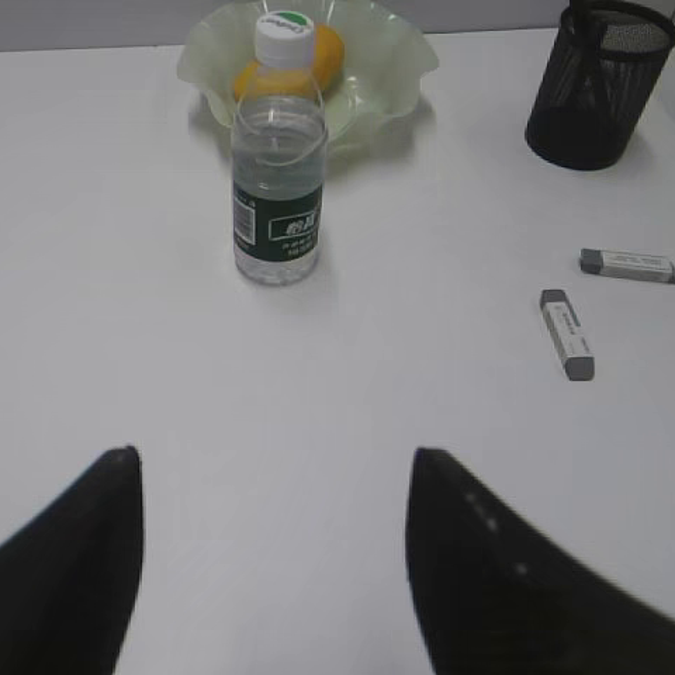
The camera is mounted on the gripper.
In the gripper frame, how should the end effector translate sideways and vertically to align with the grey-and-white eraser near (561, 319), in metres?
right 0.189, down 0.088

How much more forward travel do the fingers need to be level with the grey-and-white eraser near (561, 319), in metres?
0.313

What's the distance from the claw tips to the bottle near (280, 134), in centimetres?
30.8

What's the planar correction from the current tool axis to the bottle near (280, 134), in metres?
right 0.008, up 0.029

